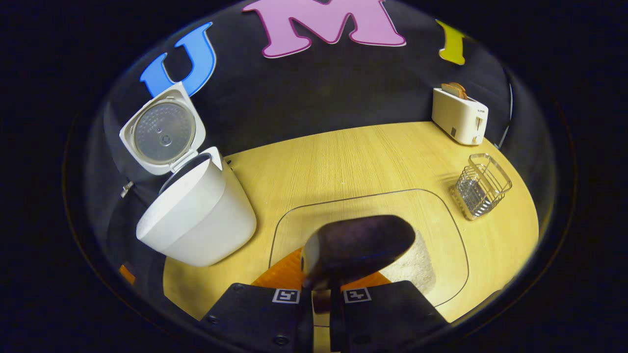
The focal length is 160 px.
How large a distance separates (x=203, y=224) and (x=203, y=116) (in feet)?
1.341

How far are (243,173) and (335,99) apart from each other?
15.41 inches

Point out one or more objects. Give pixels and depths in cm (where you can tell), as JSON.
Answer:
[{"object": "white rice", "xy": [409, 262], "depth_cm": 18.7}, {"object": "white toaster", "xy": [459, 119]}, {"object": "wire chopstick holder", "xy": [481, 192]}, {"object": "dark brown wooden spoon", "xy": [357, 247]}, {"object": "clear shallow tray", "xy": [449, 231]}]

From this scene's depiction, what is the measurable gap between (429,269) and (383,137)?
42.6 cm

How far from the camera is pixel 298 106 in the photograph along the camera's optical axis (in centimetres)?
41.7

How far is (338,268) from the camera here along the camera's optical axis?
0.165 feet

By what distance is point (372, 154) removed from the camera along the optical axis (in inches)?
15.99

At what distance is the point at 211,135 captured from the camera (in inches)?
18.01

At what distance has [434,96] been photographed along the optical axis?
35.7cm

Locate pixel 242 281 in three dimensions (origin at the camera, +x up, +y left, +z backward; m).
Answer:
(-0.229, 0.144, -0.233)

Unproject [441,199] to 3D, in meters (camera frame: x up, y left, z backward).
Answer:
(-0.043, -0.264, -0.250)

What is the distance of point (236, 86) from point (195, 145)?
0.699ft

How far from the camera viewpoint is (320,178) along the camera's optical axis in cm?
39.3

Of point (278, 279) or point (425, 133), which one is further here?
point (425, 133)

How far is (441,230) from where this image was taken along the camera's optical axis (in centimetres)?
20.8

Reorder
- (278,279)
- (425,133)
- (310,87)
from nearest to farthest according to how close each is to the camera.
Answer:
(278,279)
(310,87)
(425,133)

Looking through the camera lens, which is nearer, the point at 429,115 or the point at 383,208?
the point at 383,208

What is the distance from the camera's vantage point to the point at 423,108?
408 mm
